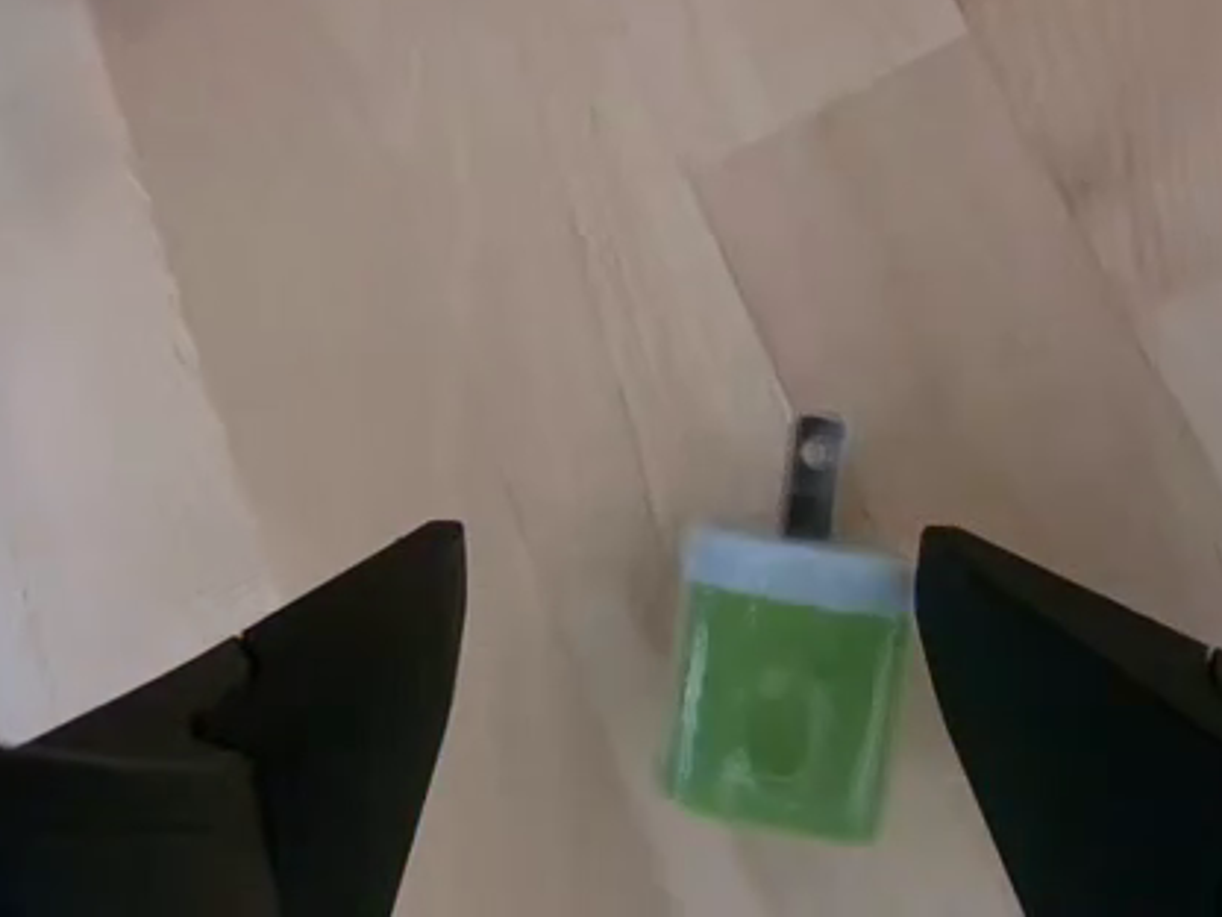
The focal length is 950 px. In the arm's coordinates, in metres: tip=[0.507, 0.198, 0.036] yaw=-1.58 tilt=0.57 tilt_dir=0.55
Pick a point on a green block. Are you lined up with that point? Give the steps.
Green block: pixel (797, 606)
Spot straight below the gripper: (723, 556)
Error right in the image ≈ 0.010 m
Error up in the image ≈ -0.006 m
Image right, in the arm's axes = (cos(yaw), sin(yaw)) = (cos(-1.58), sin(-1.58)) = (-0.009, -1.000)
Image up, in the arm's axes = (-sin(yaw), cos(yaw)) = (1.000, -0.009)
Move = error right × image right + error up × image up = 0.010 × (-0.009, -1.000) + (-0.006) × (1.000, -0.009) = (-0.006, -0.010) m
New position = tip + move = (0.507, 0.198) + (-0.006, -0.010) = (0.501, 0.188) m
Distance to move = √((-0.006)² + (-0.010)²) = 0.012 m
Lined up (within 0.02 m)? 0.012 < 0.02, so yes
